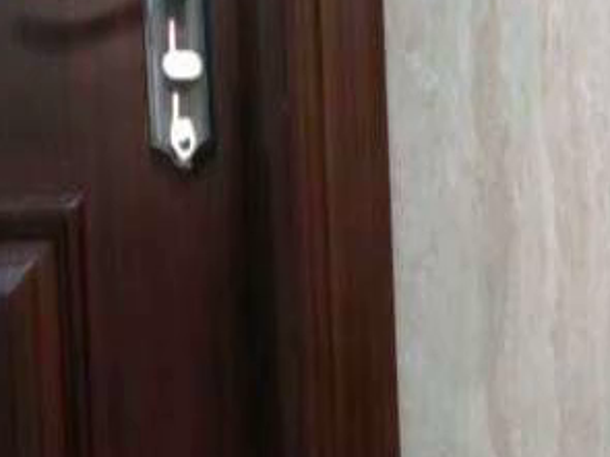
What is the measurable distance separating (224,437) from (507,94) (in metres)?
0.281

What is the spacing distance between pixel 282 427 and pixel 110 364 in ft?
0.429

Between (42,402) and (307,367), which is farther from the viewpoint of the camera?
(42,402)

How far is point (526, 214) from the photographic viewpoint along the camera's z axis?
1.563 ft

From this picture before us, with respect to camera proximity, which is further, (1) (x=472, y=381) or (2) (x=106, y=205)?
(2) (x=106, y=205)

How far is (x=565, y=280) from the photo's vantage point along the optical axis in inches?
18.92

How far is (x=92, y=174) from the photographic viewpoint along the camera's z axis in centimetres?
50.4

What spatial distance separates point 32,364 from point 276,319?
0.167 m

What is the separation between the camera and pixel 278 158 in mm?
459

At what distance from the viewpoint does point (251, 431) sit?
497mm

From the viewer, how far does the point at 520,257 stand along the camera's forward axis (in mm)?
473

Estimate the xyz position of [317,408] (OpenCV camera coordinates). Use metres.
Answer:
(0.009, 0.085, 0.429)

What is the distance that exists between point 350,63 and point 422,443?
0.643ft

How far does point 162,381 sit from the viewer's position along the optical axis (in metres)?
0.504

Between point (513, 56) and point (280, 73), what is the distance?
0.170m

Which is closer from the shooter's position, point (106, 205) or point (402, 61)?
point (402, 61)

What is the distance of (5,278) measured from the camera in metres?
0.490

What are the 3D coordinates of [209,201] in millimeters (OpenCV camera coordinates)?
(-66, -15, 516)

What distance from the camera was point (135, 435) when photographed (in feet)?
1.637

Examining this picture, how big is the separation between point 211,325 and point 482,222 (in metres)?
0.206

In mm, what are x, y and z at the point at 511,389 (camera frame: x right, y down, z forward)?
(150, 87, 466)
